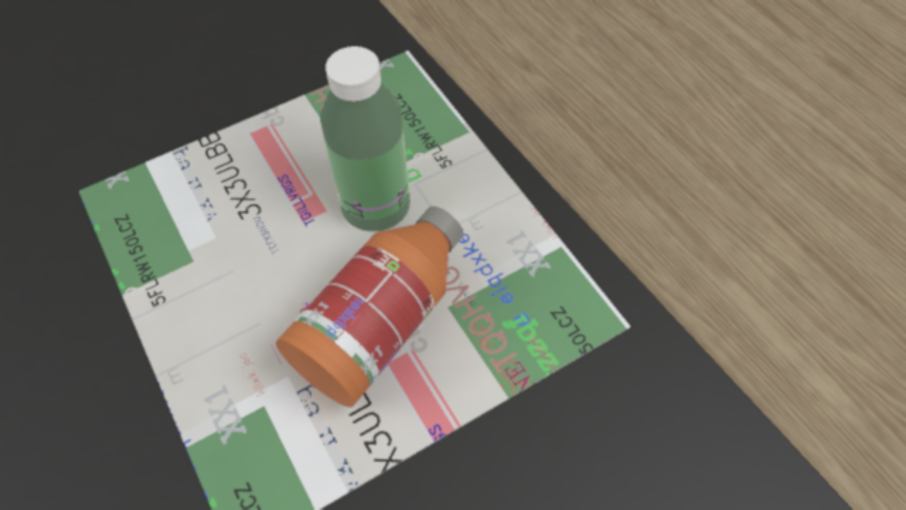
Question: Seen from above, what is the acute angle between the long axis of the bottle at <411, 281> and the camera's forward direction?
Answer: 37°

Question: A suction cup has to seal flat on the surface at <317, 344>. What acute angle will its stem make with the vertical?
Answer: 4°

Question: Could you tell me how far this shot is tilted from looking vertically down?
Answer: 32°

